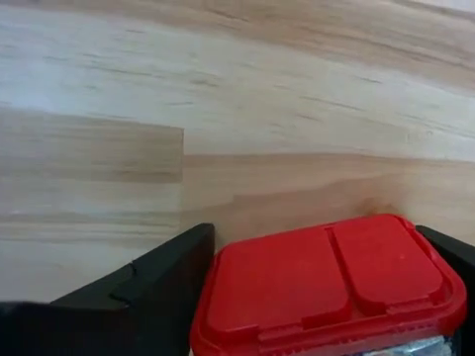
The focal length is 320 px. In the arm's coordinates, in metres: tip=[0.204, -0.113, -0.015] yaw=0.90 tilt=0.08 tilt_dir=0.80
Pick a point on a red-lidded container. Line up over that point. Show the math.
Red-lidded container: at (330, 277)
Where the gripper would land: (313, 236)
Gap right in the image ≈ -0.001 m
Gap up in the image ≈ 0.008 m (measured in the arm's xy plane; from this camera angle, the point appears below the landing spot)
Image right, in the arm's axes = (cos(yaw), sin(yaw)) = (cos(0.90), sin(0.90)) = (0.622, 0.783)
Image up, in the arm's axes = (-sin(yaw), cos(yaw)) = (-0.783, 0.622)
Move = gap right · image right + gap up · image up = -0.001 · (0.622, 0.783) + 0.008 · (-0.783, 0.622) = (-0.007, 0.004) m
New position = tip + move = (0.204, -0.113) + (-0.007, 0.004) = (0.197, -0.109) m
Distance to move = √((-0.007)² + 0.004²) = 0.008 m
Already lined up (within 0.02 m)? 0.008 < 0.02, so yes
